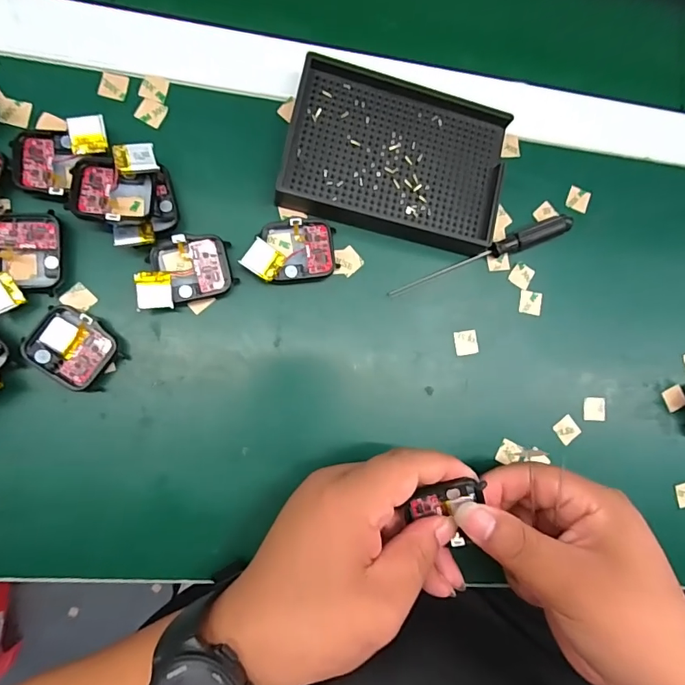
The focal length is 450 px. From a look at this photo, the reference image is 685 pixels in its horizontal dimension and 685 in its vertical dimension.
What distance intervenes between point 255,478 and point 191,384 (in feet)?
0.221

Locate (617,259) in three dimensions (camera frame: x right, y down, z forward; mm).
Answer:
(194, -58, 319)

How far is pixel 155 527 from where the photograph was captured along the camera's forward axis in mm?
258

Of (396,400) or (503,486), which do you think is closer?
(503,486)

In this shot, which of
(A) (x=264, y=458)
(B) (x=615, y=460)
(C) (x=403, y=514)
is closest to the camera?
(C) (x=403, y=514)

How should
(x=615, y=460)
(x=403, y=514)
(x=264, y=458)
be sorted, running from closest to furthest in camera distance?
(x=403, y=514) → (x=264, y=458) → (x=615, y=460)

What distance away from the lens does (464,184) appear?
0.291 metres

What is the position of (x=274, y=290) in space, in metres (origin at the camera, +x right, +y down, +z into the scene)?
(-0.042, -0.033, 0.281)

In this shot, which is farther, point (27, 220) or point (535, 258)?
point (535, 258)

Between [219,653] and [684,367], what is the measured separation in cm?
34.1

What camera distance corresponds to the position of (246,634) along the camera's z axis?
199 mm

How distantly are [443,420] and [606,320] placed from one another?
14.0 cm

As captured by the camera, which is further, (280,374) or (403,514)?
(280,374)

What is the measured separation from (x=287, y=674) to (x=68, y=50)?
36.6 cm

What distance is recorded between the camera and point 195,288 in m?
0.266

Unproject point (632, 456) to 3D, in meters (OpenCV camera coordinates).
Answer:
(0.197, 0.077, 0.307)

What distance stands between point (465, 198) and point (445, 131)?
0.045 metres

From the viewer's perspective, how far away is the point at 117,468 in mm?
259

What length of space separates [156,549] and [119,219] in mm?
187

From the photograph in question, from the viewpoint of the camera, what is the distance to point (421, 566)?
0.220 m

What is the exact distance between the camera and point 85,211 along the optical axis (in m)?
0.245

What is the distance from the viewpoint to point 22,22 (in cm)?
27.6

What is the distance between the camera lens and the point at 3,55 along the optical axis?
0.268m
